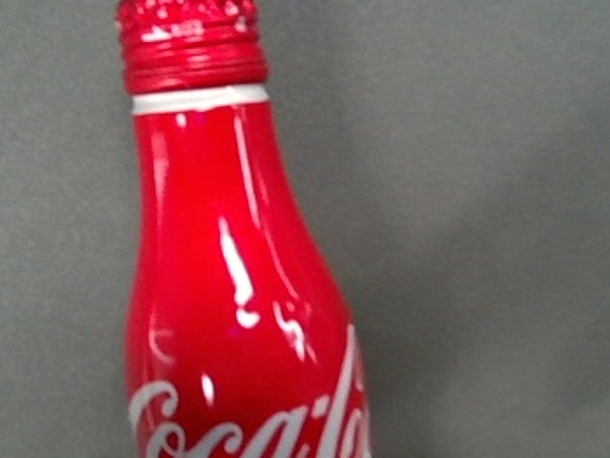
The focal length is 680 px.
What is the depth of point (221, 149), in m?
0.125
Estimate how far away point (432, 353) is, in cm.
18.3
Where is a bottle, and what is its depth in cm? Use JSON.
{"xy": [247, 383], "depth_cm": 12.4}
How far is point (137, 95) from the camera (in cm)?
12.6
